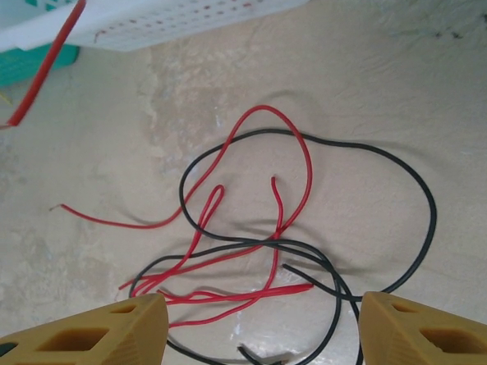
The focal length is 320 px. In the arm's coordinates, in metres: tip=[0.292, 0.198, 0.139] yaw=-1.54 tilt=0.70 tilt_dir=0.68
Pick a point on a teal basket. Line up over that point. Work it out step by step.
Teal basket: pixel (19, 65)
Spot straight below the gripper: (355, 257)
Error right in the picture ~ -0.311 m
Error up in the picture ~ 0.176 m
Picture right, in the arm's axes = (cos(yaw), sin(yaw)) = (cos(-1.54), sin(-1.54)) = (0.031, -1.000)
Picture up, in the arm's axes = (-sin(yaw), cos(yaw)) = (1.000, 0.031)
Move = error right * picture right + error up * picture up = -0.311 * (0.031, -1.000) + 0.176 * (1.000, 0.031) = (0.166, 0.316) m
New position = tip + move = (0.292, 0.198) + (0.166, 0.316) = (0.458, 0.514) m
Distance to move = sqrt(0.166**2 + 0.316**2) = 0.357 m
Already lined up (within 0.02 m)? 0.357 >= 0.02, so no
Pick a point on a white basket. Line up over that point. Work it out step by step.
White basket: pixel (113, 22)
Spot straight below the gripper: (355, 257)
Error right in the picture ~ -0.103 m
Error up in the picture ~ 0.131 m
Picture right, in the arm's axes = (cos(yaw), sin(yaw)) = (cos(-1.54), sin(-1.54)) = (0.031, -1.000)
Picture up, in the arm's axes = (-sin(yaw), cos(yaw)) = (1.000, 0.031)
Move = error right * picture right + error up * picture up = -0.103 * (0.031, -1.000) + 0.131 * (1.000, 0.031) = (0.128, 0.107) m
New position = tip + move = (0.292, 0.198) + (0.128, 0.107) = (0.420, 0.305) m
Distance to move = sqrt(0.128**2 + 0.107**2) = 0.167 m
Already lined up (within 0.02 m)? 0.167 >= 0.02, so no
